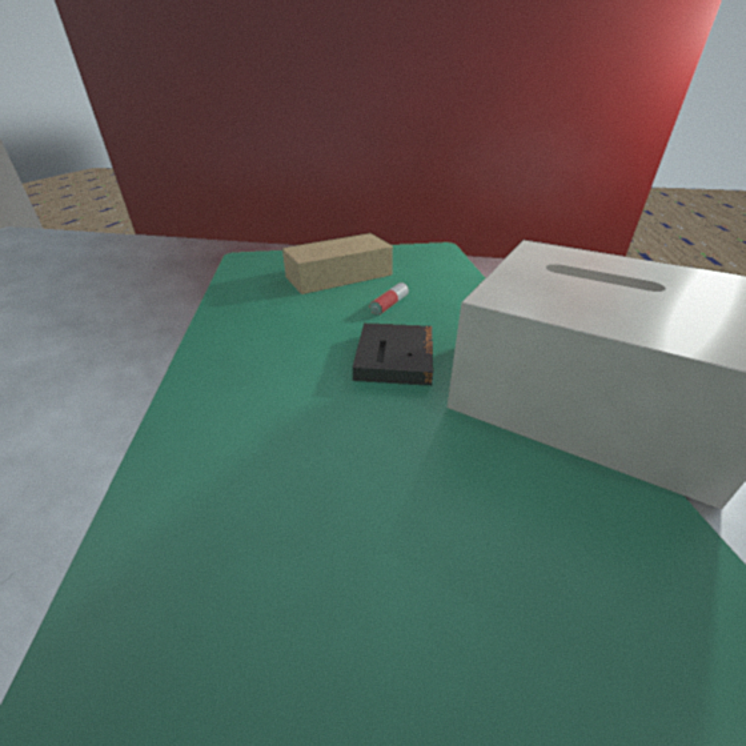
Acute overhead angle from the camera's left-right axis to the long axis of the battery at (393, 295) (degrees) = 57
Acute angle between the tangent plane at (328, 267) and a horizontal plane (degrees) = 90
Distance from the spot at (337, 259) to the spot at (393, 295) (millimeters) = 76
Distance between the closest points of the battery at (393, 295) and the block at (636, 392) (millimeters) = 103
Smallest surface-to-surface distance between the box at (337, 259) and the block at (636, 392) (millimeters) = 155
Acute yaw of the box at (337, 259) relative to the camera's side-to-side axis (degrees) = 28
